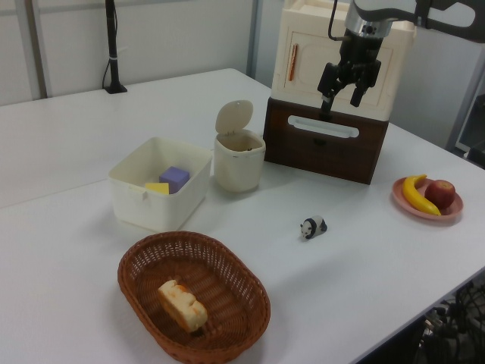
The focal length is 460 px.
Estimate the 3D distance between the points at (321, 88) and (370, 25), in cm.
14.9
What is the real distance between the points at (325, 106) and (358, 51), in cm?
12.8
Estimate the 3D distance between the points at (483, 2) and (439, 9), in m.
0.059
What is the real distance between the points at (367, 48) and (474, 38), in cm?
27.3
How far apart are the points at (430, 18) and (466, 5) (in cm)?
5.2
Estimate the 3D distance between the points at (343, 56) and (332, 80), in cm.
5.3
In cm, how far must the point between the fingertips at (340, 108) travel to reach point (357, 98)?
4.6
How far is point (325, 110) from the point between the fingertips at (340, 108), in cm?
5.6
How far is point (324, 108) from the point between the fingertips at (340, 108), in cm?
5.7
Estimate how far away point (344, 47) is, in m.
0.905
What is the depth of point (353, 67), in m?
0.926
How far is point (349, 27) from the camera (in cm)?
87.5
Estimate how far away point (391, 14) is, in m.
0.705
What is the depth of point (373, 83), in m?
0.993
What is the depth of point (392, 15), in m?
0.706
